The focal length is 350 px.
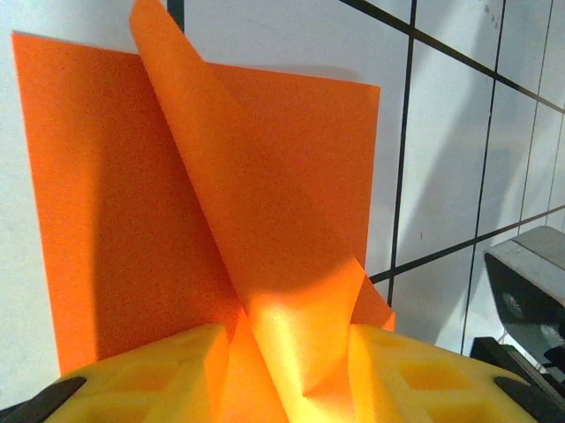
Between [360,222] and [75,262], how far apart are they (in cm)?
9.5

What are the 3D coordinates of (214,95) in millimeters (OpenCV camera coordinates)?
(-13, -23, 69)

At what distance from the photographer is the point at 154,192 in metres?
0.077

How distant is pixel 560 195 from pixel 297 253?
43.3 centimetres

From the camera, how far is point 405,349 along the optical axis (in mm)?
75

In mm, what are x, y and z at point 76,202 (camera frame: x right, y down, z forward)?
(-40, -2, 67)

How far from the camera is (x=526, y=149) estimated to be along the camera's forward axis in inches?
10.59

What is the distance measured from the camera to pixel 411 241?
162 mm

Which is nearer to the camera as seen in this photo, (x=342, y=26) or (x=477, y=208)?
(x=342, y=26)

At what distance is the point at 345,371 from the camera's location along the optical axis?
8.9 cm

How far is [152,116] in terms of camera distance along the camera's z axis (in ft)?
0.244

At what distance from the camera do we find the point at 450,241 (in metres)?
0.193

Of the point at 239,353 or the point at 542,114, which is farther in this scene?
the point at 542,114

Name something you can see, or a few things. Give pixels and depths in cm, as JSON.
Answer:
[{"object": "flat sheet", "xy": [116, 193], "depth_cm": 7.2}]

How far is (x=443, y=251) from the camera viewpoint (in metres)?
0.189

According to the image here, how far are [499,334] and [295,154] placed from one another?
11.32 inches

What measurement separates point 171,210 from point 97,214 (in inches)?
0.63
